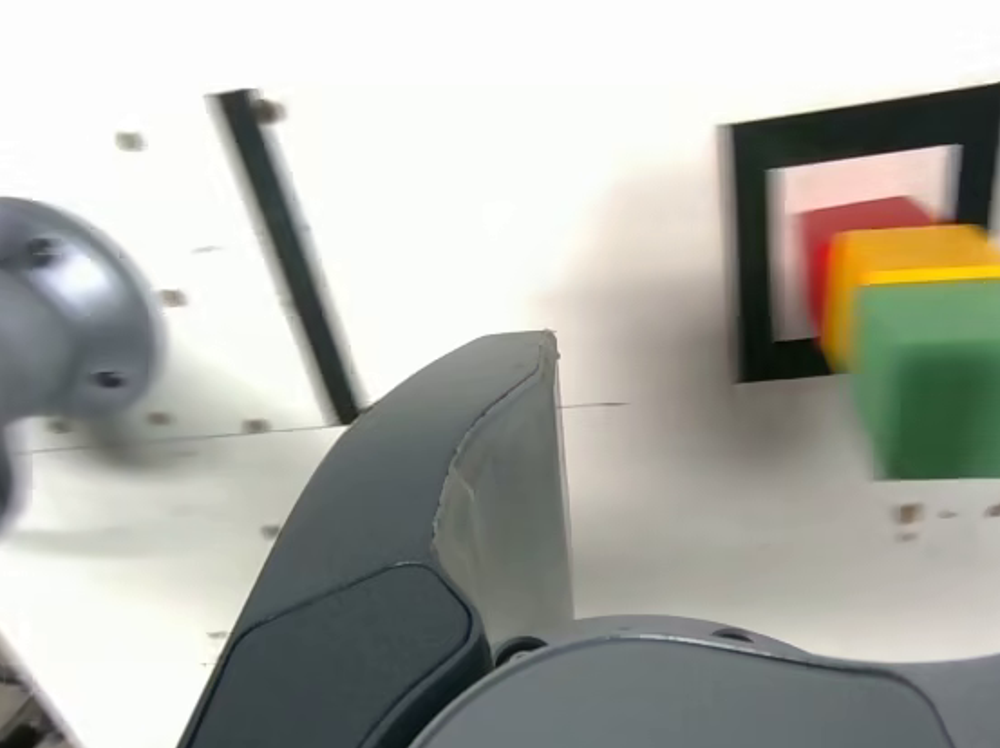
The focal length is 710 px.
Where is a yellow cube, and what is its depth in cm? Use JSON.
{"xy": [928, 253], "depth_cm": 20.2}
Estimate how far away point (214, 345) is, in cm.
32.5
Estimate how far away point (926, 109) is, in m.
0.244
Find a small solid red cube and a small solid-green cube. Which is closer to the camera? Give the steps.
Small solid red cube: pixel (839, 217), depth: about 25.6 cm
Small solid-green cube: pixel (961, 362), depth: about 16.5 cm
Comparison: 16.5 < 25.6
Closer: small solid-green cube
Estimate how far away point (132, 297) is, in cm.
31.2
